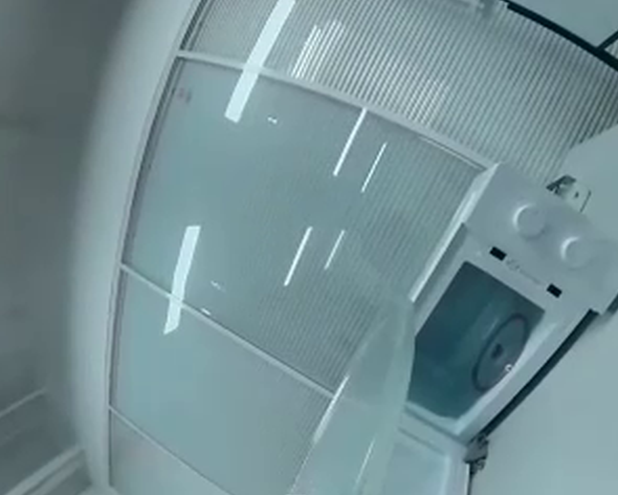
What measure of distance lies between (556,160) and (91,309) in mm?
2516

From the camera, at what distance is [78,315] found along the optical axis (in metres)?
1.900

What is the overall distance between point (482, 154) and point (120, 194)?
171.3cm

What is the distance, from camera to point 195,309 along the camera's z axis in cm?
152.4

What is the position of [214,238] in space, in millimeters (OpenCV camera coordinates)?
(-428, -52, 1451)

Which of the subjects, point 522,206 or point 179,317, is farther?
point 179,317

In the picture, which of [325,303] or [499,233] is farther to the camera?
[325,303]

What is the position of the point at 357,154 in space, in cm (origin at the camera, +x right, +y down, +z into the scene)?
(17.4, -34.9, 119.9)

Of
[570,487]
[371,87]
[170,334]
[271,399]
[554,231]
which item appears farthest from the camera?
[170,334]

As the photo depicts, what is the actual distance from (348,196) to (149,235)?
3.435 feet

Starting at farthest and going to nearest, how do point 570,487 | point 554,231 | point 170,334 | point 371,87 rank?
1. point 170,334
2. point 371,87
3. point 554,231
4. point 570,487

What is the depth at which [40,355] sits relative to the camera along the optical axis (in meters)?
2.118

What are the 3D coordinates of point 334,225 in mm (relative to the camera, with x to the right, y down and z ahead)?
(96, -86, 1246)

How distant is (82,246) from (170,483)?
176.6cm

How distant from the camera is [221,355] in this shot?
149.2 cm

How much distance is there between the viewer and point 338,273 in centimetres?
125.1

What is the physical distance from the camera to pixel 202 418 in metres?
1.584

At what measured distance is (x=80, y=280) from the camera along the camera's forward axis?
6.069ft

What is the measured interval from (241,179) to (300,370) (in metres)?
0.871

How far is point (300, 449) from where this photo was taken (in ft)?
4.495

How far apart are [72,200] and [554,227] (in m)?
2.336

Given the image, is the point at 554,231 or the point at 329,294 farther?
the point at 329,294

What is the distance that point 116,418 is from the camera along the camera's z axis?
6.239 ft
